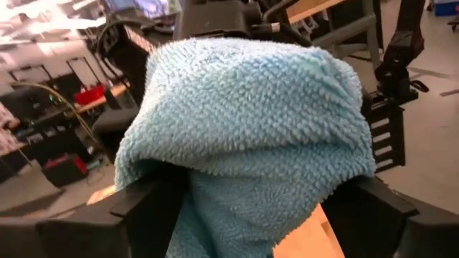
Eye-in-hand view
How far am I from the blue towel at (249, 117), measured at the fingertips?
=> That's about 4.8 centimeters.
